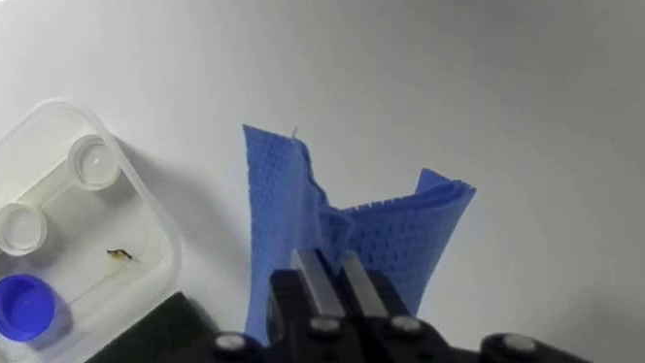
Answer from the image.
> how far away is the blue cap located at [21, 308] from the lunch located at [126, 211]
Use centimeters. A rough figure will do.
roughly 9 cm
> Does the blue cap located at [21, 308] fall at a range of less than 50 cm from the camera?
Yes
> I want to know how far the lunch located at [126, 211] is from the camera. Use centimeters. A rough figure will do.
Roughly 39 cm.
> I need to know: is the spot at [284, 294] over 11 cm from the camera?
Yes
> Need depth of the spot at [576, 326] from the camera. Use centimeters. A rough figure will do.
Maybe 37 cm.
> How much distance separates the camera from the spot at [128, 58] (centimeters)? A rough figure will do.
Maybe 38 cm.
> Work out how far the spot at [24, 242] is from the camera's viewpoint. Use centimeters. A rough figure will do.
39 cm, roughly.
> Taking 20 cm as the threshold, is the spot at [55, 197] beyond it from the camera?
Yes
